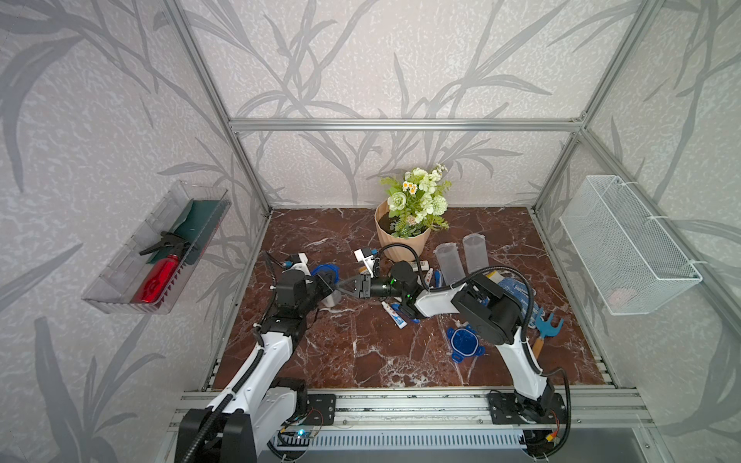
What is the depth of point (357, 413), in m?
0.754
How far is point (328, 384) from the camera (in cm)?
80.0
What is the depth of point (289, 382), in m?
0.672
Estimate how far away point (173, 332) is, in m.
0.752
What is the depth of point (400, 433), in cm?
71.9
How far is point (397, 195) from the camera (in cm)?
87.5
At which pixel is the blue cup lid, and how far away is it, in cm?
(464, 341), 86.5 cm
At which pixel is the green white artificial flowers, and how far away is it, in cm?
(416, 205), 85.9 cm
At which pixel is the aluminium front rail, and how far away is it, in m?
(348, 411), 0.761 m
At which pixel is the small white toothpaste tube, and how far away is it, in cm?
(402, 324), 90.0 cm
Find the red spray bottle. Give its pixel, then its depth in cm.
(155, 286), 59.0 cm
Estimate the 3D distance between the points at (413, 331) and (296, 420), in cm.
38.9
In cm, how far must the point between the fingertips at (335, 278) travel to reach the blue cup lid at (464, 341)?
43.7
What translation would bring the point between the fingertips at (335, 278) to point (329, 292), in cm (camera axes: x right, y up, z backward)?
0.6, -2.0, 10.8
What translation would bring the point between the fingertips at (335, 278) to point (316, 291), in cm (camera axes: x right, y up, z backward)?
-2.6, -1.6, 11.7
